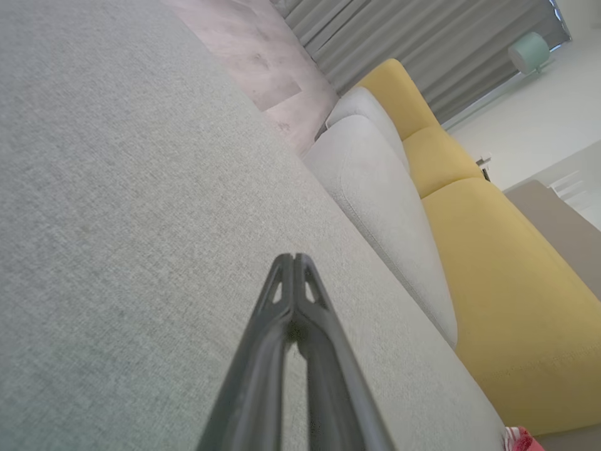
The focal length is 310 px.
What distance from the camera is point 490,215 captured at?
3.960 feet

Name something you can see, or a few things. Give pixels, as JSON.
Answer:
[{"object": "garment", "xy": [523, 438]}]

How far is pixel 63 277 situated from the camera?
0.120 metres

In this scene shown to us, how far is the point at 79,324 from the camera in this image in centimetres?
11.7

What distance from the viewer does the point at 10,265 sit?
0.109 m

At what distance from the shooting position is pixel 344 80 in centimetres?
338.8

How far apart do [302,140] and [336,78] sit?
6.881ft

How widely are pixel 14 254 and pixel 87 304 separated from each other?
3.3 cm

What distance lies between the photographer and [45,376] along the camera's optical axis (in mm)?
101

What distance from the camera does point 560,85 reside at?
91.88 inches

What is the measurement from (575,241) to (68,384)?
1625 mm

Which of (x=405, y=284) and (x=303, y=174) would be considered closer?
(x=303, y=174)

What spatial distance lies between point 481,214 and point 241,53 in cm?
140.4

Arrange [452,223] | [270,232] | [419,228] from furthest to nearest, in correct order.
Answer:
[452,223] → [419,228] → [270,232]

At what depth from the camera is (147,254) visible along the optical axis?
15.4 cm

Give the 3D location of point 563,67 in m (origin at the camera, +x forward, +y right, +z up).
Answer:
(2.539, 2.185, 1.318)

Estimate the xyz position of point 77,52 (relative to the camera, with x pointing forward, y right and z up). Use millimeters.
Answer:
(191, -144, 112)

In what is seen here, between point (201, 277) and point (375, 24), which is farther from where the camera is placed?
point (375, 24)
